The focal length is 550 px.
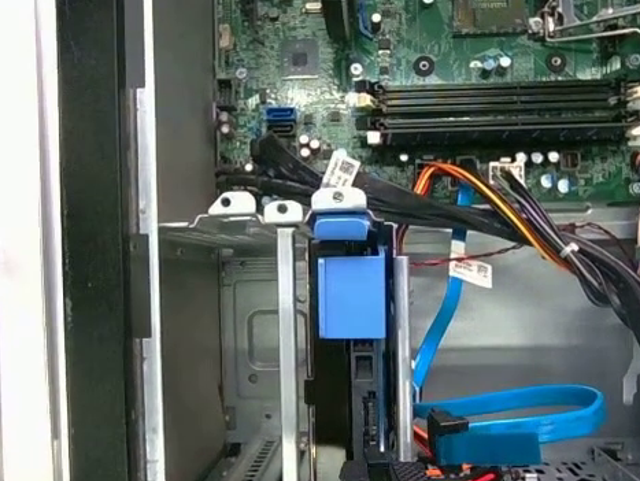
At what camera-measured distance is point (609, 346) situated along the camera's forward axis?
314 millimetres

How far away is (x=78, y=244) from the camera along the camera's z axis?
164 mm

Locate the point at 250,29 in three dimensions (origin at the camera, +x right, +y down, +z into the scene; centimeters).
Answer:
(-4.0, -12.2, 32.6)

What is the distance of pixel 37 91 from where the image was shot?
1.174 ft

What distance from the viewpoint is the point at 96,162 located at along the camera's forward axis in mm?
165

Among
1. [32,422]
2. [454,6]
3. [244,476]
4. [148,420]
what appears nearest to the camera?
[148,420]

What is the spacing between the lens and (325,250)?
6.91 inches

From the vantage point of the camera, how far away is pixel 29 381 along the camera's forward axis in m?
0.347

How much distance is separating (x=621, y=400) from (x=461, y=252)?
0.151 meters

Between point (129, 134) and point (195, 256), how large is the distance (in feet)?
0.388

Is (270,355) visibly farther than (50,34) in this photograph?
No

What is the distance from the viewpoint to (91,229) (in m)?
0.164

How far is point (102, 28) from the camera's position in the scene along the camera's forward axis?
167 millimetres

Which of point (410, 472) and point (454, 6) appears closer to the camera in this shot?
point (410, 472)

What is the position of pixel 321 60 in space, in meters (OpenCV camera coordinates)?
(0.001, -0.104, 0.322)

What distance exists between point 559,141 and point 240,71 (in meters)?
0.186

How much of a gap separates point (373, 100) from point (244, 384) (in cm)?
18.2

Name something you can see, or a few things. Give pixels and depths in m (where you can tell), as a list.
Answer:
- blue flat data cable (562, 424)
- disk (351, 293): 0.172 m
